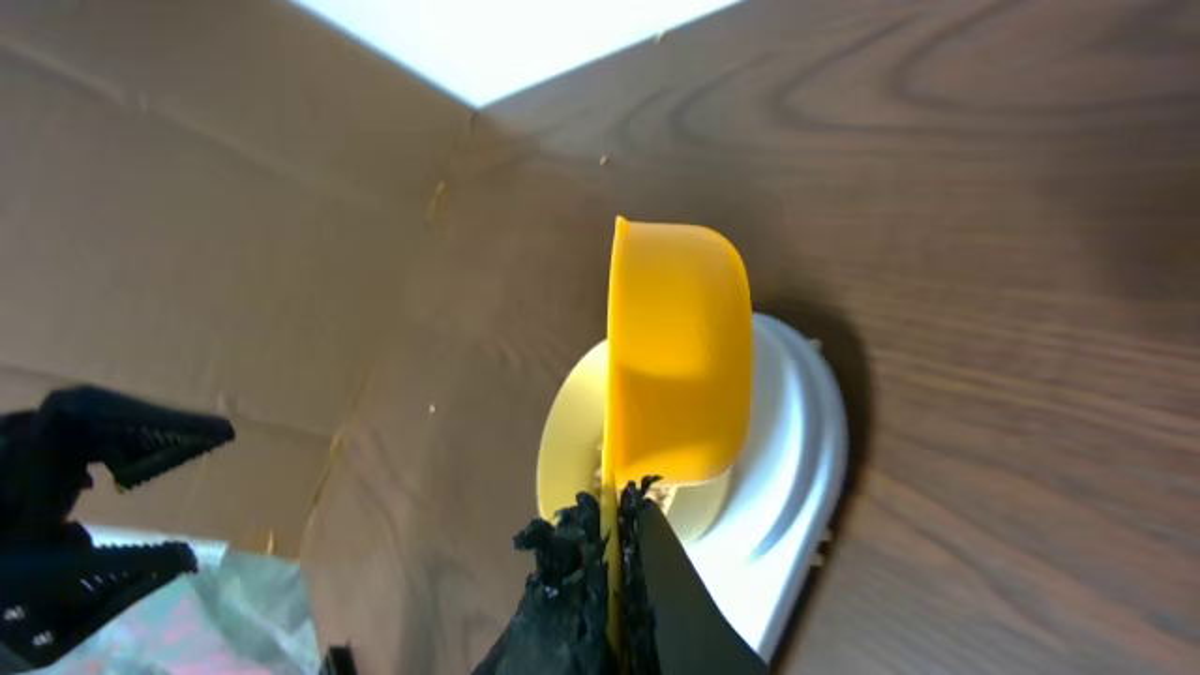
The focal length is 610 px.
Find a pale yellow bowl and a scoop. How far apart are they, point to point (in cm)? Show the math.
Pale yellow bowl: at (572, 434), depth ~ 35.8 cm
Scoop: at (681, 334), depth ~ 12.7 cm
Offset across the image ~ 6.6 cm
Depth offset = 35.8 - 12.7 = 23.1 cm
Distance = sqrt(offset across the image**2 + depth offset**2) = sqrt(6.6**2 + 23.1**2) = 24.0 cm
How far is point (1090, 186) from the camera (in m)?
0.246
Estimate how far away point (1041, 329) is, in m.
0.243
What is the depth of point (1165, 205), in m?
0.225
